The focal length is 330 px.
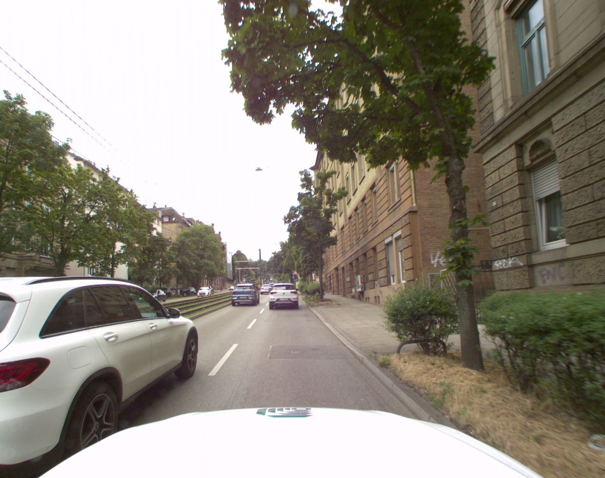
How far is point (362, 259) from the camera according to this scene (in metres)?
21.8

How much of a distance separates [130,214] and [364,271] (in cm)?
1877

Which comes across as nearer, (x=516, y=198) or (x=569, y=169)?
(x=569, y=169)

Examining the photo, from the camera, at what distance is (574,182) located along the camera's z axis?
253 inches

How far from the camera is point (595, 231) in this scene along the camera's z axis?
5999mm

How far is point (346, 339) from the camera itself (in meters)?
8.61

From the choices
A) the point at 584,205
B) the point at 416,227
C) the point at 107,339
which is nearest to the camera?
the point at 107,339

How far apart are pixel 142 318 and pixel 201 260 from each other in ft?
215

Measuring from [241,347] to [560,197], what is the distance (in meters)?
7.16

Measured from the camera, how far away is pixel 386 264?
16.9 m

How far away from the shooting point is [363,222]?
22063 mm

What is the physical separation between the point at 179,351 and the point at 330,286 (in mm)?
33311

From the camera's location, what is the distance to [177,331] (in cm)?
474

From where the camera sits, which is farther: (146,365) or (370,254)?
(370,254)

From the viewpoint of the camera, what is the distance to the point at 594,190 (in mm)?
6065

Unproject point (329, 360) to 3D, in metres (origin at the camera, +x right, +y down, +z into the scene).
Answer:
(0.54, 2.39, 6.51)

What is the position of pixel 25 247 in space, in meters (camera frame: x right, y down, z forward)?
(-20.15, 0.56, 23.06)

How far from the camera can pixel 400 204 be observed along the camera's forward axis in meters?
15.3

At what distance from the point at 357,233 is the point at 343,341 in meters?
16.2

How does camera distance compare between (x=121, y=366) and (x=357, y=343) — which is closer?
(x=121, y=366)

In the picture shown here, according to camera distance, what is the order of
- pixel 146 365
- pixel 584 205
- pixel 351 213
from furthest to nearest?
pixel 351 213 > pixel 584 205 > pixel 146 365

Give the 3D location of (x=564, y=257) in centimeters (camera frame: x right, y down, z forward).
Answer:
(493, 38, 672)

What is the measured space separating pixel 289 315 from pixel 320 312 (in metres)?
1.51
